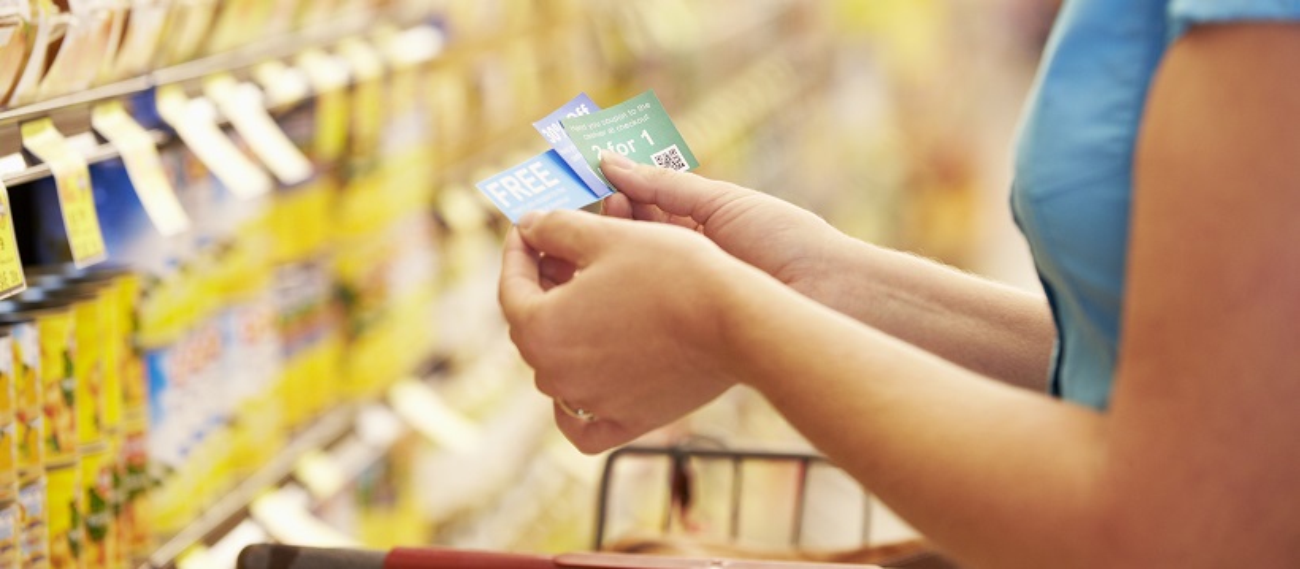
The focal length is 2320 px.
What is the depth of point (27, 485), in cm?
135.0
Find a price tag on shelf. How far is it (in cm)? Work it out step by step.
Position in the image: (68, 190)
Edge pixels: (40, 119), (97, 262)
Size in pixels = √((97 - 40)² + (262 - 119)²) = 154 px
True size ≈ 9.0 cm
Distance = focal length × true size / size in pixels = 2320 × 9.0 / 154 = 135.6 cm
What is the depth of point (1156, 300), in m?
0.936
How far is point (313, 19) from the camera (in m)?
1.859
